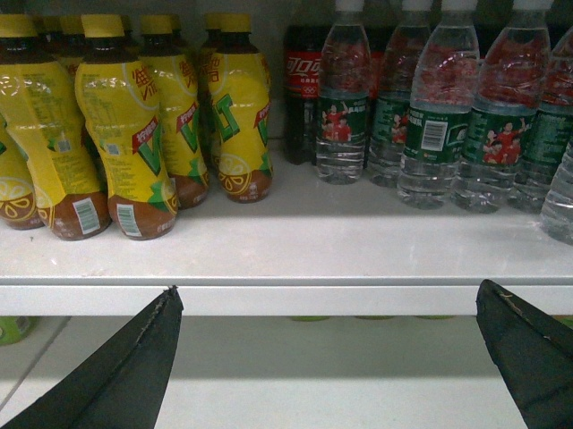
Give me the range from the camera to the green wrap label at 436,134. 38.2 cm
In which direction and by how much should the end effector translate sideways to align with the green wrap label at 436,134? right by 14.2 cm
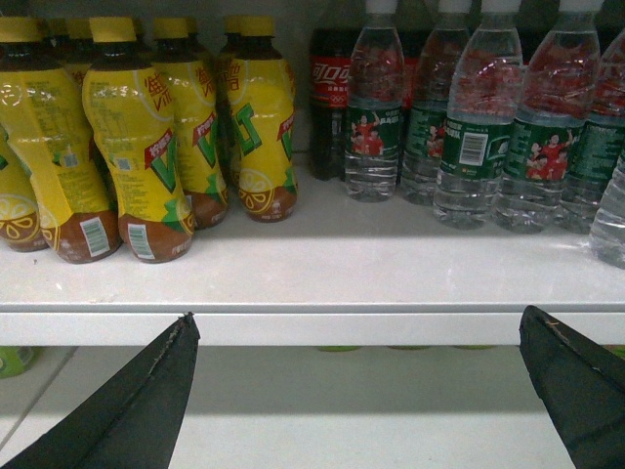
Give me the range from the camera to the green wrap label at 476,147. 38.3 cm
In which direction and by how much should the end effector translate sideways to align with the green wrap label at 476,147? right by 14.3 cm
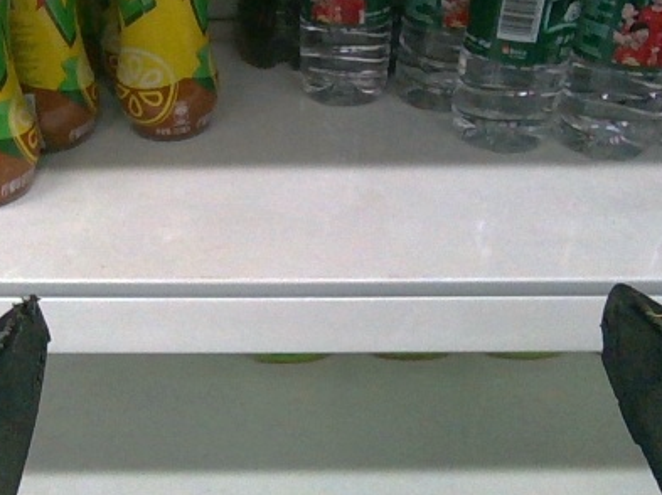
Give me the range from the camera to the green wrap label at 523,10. 38.3 cm
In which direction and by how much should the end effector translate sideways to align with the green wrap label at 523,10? right by 14.1 cm
